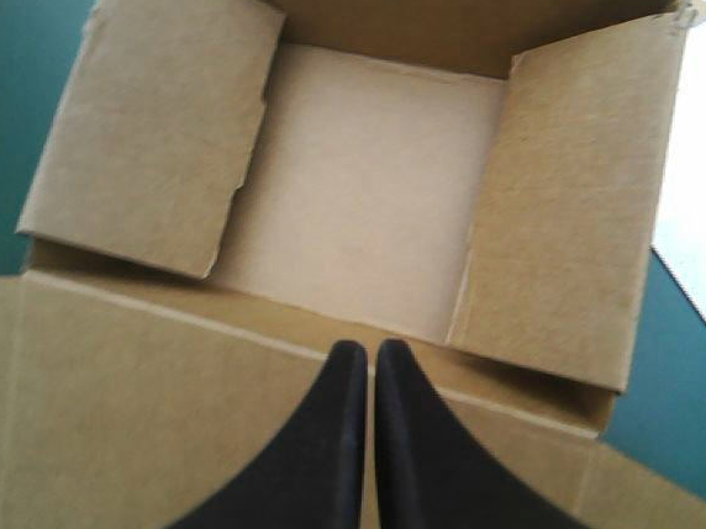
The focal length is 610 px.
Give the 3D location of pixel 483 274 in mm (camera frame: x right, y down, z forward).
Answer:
(69, 5, 323)

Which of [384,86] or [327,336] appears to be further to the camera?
[384,86]

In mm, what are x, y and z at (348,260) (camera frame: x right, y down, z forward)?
(-3, -2, 384)

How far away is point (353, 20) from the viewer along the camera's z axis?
0.359 metres

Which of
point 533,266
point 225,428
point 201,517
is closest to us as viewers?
point 201,517

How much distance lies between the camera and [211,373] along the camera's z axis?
261 mm

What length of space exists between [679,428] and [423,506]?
1.069 ft

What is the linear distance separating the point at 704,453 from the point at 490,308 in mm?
145

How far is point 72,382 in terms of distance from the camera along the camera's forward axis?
0.270 m

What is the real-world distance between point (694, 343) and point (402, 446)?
0.321 meters

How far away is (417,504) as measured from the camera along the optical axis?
2.72 inches

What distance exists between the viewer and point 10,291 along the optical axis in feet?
0.914

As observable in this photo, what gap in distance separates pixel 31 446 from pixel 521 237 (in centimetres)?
24.3

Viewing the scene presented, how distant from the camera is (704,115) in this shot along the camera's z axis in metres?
0.365

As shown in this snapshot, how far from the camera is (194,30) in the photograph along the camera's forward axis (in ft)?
1.055

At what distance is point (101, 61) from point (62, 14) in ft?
0.689

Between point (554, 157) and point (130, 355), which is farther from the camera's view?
point (554, 157)

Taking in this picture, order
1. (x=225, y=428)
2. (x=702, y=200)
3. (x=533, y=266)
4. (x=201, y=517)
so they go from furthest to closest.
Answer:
1. (x=702, y=200)
2. (x=533, y=266)
3. (x=225, y=428)
4. (x=201, y=517)

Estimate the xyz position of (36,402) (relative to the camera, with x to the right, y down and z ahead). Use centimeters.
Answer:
(-13.7, 5.9, 27.2)

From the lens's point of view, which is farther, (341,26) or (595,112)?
(341,26)

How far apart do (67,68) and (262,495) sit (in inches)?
17.61

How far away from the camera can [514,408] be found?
250mm

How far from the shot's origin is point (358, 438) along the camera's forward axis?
9.3 centimetres
